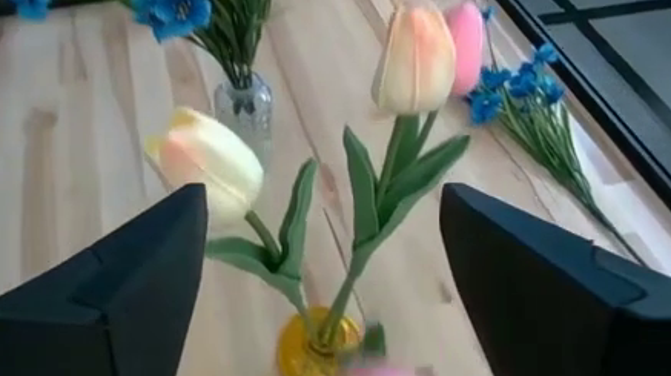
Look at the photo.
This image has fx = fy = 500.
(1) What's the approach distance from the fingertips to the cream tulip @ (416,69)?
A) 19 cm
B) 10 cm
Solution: B)
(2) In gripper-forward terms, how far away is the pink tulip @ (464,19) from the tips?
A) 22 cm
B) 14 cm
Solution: B)
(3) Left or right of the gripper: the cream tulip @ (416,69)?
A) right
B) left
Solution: A)
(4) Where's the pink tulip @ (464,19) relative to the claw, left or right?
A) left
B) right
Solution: B)
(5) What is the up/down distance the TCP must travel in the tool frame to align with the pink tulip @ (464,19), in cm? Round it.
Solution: 2 cm up
